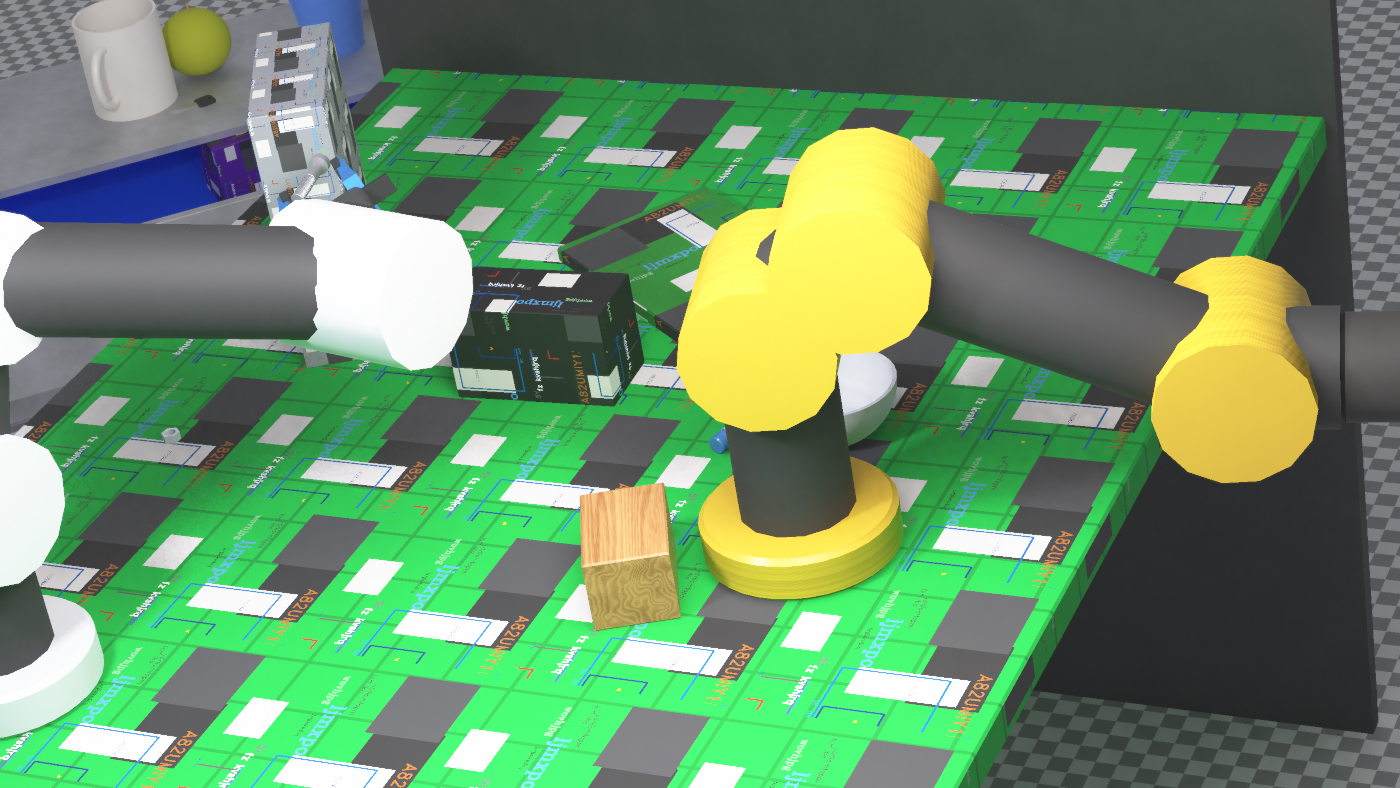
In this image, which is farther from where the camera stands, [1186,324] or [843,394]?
[843,394]

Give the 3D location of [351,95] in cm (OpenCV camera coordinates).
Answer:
(-37.3, -32.0, 360.0)

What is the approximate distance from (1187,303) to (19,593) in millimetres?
816

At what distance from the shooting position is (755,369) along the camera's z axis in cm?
222.7

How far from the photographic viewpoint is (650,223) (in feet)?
9.172

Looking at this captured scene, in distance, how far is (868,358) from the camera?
98.47 inches

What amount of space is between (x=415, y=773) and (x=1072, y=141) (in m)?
0.927

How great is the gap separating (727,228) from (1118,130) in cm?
64.7

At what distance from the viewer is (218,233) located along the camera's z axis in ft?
7.373

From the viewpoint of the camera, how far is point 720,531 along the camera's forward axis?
2335mm

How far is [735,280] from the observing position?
221.6 centimetres

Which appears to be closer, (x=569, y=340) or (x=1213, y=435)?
(x=1213, y=435)

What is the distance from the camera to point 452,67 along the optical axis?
10.306 ft

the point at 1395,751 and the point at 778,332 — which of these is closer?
the point at 778,332

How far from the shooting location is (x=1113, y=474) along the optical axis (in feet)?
7.829

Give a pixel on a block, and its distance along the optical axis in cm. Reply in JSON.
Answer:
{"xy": [629, 557], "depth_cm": 228.7}

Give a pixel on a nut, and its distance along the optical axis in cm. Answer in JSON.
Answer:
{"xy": [171, 435], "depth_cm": 262.2}

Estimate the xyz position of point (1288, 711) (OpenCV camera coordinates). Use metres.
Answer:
(0.551, 0.298, 3.149)

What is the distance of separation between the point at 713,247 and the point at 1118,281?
10.93 inches
